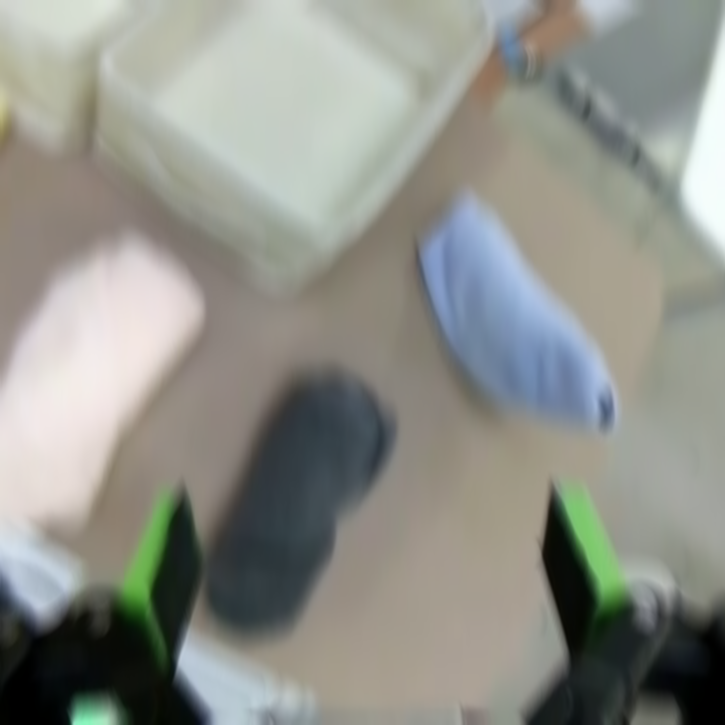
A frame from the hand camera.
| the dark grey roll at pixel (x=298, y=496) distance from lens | 438 millimetres. |
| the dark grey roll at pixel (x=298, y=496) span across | 81 millimetres. |
